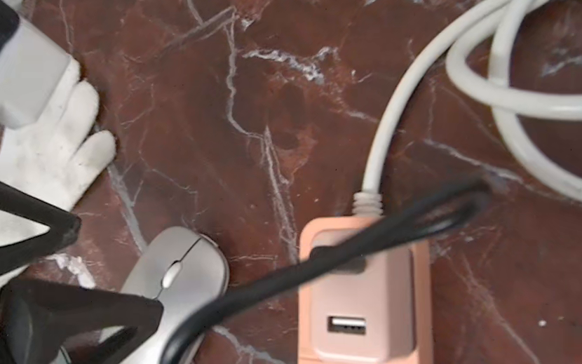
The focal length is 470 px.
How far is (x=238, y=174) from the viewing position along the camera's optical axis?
26.9 centimetres

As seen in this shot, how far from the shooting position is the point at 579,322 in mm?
195

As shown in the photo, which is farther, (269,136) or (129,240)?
(129,240)

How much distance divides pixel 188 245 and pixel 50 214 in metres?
0.073

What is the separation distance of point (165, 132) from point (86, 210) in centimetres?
8.0

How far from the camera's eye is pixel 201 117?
0.942 ft

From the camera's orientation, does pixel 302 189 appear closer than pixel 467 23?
No

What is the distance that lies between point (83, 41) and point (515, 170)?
11.97 inches

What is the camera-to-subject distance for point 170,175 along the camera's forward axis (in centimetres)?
28.9

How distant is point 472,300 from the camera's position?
0.211m

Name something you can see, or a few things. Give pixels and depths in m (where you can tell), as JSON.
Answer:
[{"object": "pink adapter", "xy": [363, 318], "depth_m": 0.193}, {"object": "thin black cable", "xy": [374, 238]}]

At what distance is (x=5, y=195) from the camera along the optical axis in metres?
0.209

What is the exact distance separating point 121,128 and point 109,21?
0.275ft

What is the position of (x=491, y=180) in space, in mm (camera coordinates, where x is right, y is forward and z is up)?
(84, 217, 0)

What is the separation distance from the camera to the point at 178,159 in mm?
289

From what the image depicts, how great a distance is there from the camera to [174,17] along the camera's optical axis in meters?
0.313

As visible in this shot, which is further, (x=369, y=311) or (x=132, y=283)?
(x=132, y=283)

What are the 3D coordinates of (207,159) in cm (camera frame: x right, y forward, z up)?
(-5.1, 27.9, 1.2)
